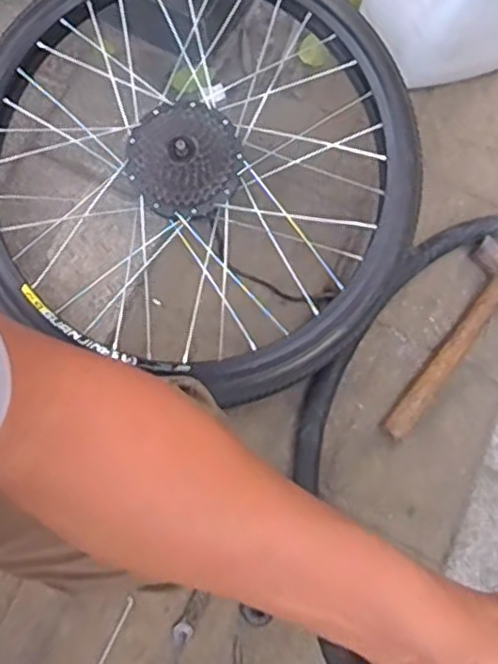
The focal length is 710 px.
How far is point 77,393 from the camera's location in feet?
1.18

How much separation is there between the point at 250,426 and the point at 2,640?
15.16 inches

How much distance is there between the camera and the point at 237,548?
383 millimetres

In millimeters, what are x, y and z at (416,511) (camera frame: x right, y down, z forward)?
(206, 217, 960)

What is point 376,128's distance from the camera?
926 mm

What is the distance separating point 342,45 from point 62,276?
1.629ft

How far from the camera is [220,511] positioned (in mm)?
377

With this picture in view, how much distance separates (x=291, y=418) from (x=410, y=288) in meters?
0.26

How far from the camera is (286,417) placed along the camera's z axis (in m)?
0.94

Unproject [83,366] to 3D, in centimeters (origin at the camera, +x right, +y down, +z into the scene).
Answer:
(-8.7, 1.7, 36.6)

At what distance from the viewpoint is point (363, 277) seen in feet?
3.03

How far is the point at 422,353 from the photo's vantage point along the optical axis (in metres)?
1.01

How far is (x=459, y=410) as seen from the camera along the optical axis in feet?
3.32

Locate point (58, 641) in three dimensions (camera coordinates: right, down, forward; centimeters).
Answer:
(-22.9, 36.0, 87.9)

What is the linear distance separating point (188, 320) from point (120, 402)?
0.61 m

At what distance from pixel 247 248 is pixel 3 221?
1.121 ft

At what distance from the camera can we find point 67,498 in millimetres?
374

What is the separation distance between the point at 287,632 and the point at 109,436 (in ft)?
2.09
